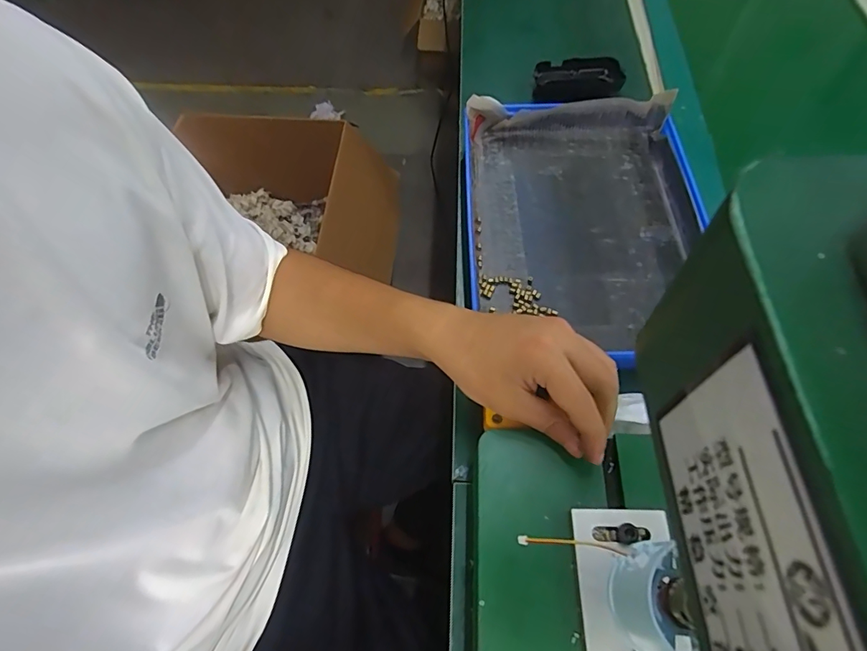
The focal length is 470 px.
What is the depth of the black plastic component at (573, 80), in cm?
61.0
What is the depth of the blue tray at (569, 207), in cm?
48.4
